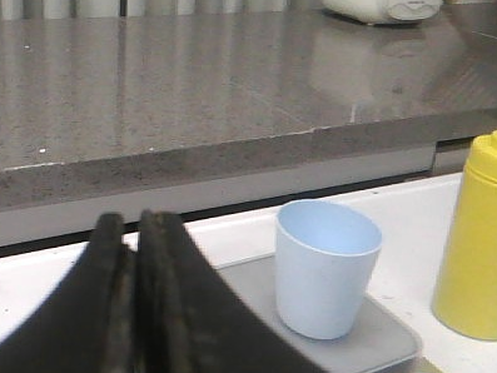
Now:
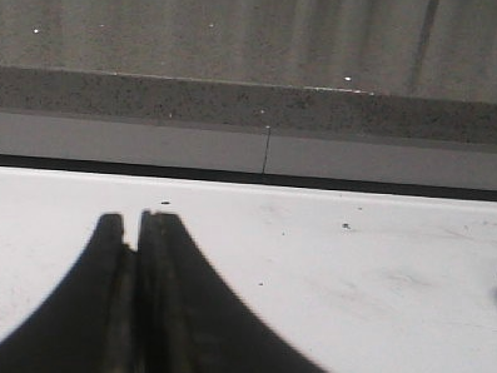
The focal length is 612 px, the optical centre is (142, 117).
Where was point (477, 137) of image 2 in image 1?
[152, 179]
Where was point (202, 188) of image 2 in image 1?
out of view
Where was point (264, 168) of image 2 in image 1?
out of view
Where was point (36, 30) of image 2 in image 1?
out of view
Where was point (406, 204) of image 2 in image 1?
hidden
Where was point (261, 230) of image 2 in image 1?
out of view
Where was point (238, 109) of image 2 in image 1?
out of view
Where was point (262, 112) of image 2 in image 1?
out of view
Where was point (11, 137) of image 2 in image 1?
out of view
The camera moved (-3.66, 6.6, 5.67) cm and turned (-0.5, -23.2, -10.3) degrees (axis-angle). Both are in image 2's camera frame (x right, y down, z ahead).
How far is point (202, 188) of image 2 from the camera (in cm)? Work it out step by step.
Same point in image 1: out of view, so can't triangulate
Depth ≈ 54.1 cm
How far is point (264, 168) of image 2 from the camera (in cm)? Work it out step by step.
Same point in image 1: out of view, so can't triangulate
Depth ≈ 55.9 cm
